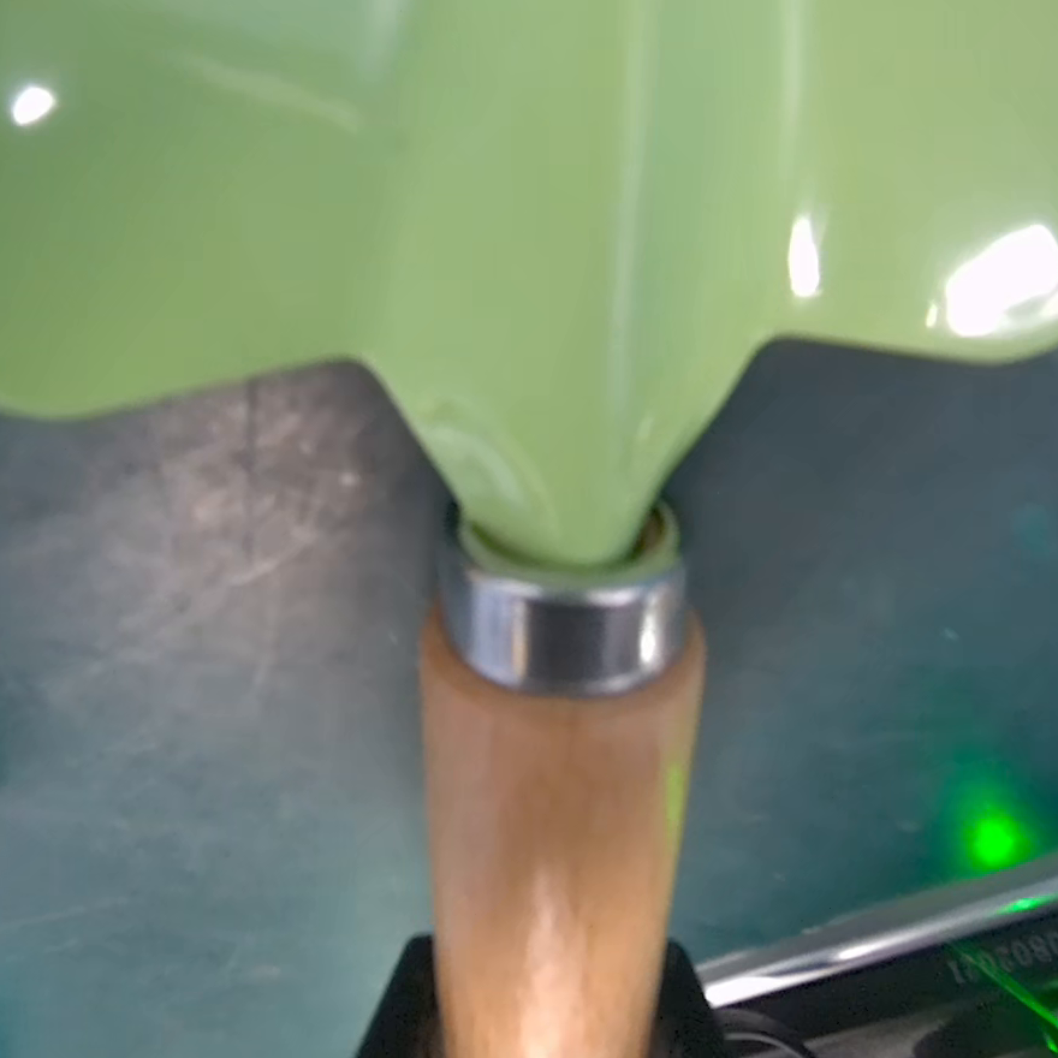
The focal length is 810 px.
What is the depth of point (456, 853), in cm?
6.8
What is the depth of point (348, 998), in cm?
16.0
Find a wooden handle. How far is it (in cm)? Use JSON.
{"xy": [578, 896], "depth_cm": 6.6}
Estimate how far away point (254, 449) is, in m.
0.069
